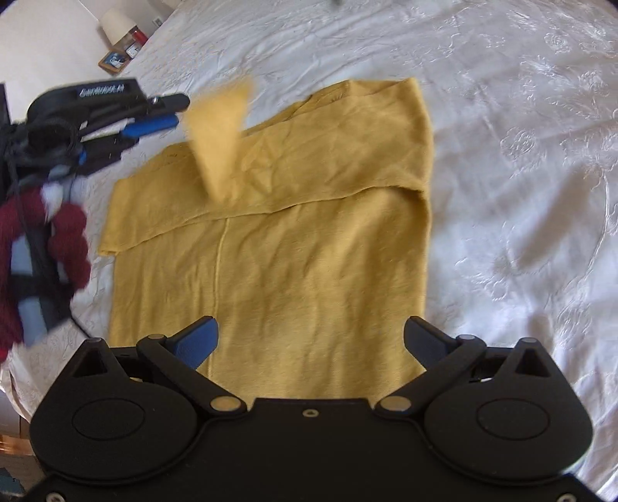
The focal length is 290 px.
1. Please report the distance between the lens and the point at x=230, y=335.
23.7 centimetres.
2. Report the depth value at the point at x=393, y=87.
26.3 centimetres.
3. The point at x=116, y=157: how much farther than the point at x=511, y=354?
12.7 centimetres.
